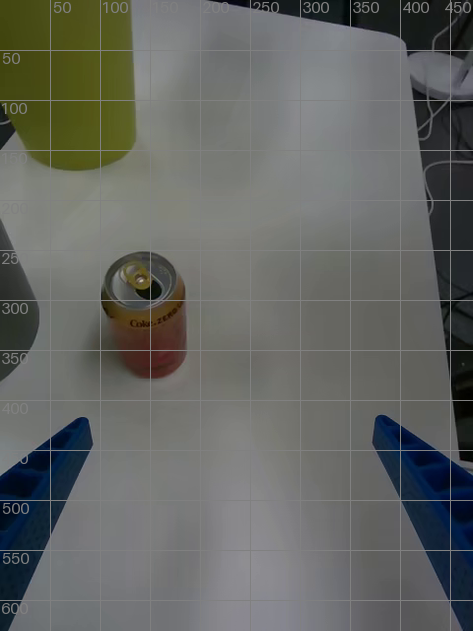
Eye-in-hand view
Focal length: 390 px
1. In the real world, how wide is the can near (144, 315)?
Maybe 6.2 centimeters.
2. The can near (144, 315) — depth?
Depth: 28.5 centimeters.
